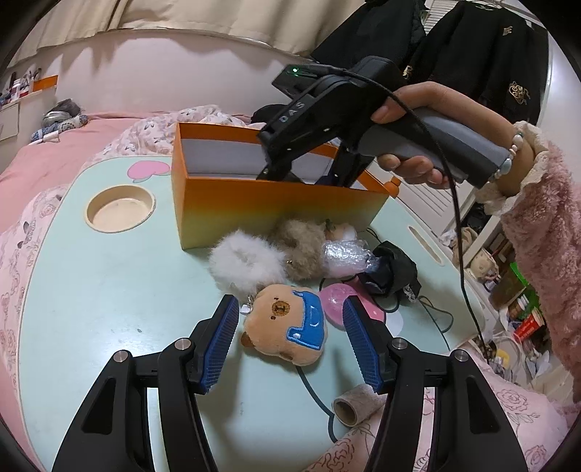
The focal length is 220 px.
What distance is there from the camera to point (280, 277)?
6.39 inches

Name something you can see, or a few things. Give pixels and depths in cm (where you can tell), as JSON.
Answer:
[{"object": "orange box", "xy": [276, 207], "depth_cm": 18.9}, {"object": "cardboard roll", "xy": [354, 403], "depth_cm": 10.5}, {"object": "white fluffy ball", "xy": [243, 261], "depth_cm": 15.6}, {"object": "table", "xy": [91, 291]}, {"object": "pink round case", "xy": [341, 301]}, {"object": "brown fluffy toy", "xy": [301, 243], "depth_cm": 17.9}]

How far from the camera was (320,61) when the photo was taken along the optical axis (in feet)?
3.295

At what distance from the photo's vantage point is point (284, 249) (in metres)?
0.184

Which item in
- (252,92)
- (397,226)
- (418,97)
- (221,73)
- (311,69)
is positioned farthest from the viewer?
(252,92)

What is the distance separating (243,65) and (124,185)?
4.250 ft

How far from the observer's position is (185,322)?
133 mm

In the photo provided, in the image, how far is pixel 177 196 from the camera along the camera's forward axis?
0.573 ft

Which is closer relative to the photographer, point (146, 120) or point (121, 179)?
point (121, 179)

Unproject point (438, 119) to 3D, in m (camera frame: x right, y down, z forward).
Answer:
(0.116, -0.095, 0.125)

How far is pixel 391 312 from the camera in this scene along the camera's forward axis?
20.6cm

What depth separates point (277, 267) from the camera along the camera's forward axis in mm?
164

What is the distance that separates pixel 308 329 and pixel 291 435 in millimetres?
72

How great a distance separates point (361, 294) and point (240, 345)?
0.423 feet

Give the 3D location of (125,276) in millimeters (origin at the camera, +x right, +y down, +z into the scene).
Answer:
(-125, 26, 137)

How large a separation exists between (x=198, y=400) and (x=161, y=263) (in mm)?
108

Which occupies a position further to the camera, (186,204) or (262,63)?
(262,63)

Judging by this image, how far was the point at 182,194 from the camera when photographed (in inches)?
5.91
